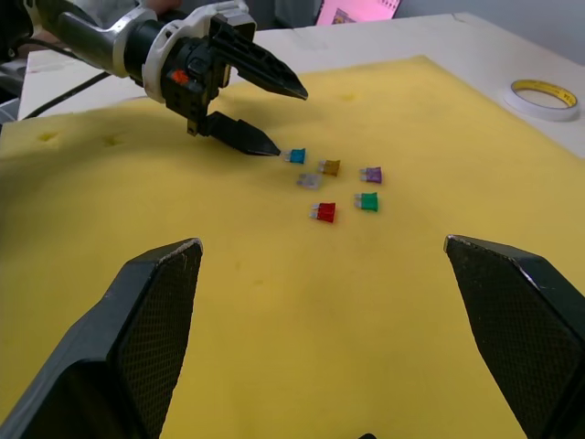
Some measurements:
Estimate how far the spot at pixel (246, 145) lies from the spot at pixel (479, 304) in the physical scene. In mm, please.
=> 267 mm
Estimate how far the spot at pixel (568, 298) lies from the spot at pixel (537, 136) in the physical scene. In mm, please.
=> 406 mm
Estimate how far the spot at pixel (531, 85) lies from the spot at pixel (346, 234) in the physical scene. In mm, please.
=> 429 mm
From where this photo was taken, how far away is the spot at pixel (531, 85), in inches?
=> 19.8 in
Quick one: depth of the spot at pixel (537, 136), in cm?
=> 39.1 cm
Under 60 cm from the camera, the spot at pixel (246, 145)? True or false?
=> true
